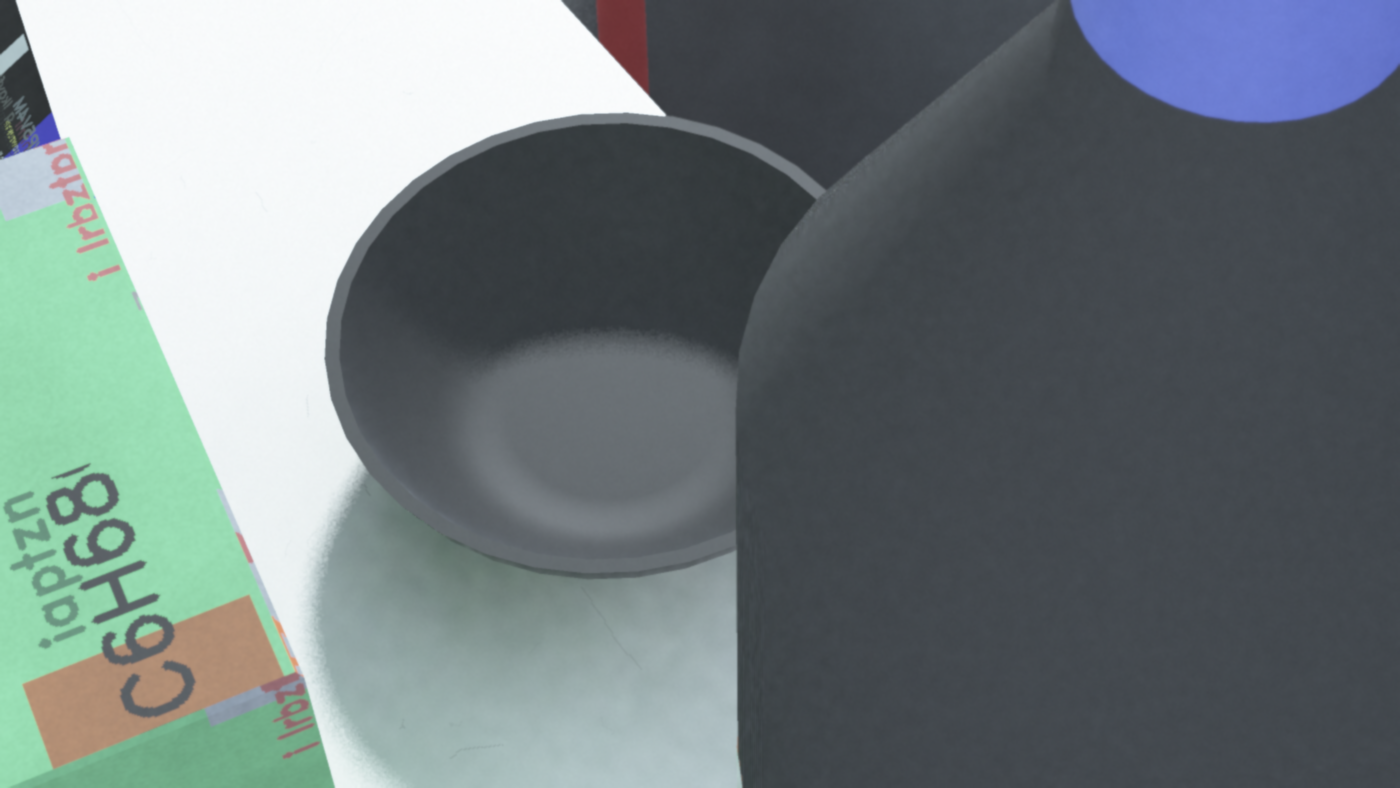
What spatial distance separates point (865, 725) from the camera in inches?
11.00

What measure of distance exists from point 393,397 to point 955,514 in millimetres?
306

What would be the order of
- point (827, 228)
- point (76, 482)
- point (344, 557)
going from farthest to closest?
point (344, 557) → point (76, 482) → point (827, 228)

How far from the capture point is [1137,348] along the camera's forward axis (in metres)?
0.241

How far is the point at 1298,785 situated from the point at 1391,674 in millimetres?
15

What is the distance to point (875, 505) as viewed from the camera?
0.263m

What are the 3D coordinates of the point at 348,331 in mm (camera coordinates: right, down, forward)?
(-71, -13, 543)

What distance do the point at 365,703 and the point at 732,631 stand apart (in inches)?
2.89

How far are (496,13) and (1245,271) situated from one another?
413 millimetres

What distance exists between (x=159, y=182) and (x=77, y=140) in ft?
0.077

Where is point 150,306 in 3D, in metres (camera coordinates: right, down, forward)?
(-0.119, -0.019, 0.584)

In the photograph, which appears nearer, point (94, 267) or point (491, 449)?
point (94, 267)

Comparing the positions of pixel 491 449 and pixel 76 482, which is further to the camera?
pixel 491 449

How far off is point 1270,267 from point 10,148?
25.4 centimetres

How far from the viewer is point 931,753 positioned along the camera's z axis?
0.273 m

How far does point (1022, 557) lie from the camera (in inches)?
10.00

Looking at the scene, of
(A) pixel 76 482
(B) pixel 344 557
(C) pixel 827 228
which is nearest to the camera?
(C) pixel 827 228

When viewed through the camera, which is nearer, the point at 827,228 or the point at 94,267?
the point at 827,228

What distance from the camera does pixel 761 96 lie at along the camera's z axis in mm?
1644

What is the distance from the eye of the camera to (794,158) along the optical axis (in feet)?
5.303

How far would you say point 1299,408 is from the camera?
243 mm

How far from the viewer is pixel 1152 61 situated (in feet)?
0.734

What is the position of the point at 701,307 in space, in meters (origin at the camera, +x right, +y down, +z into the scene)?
(0.000, -0.018, 0.575)
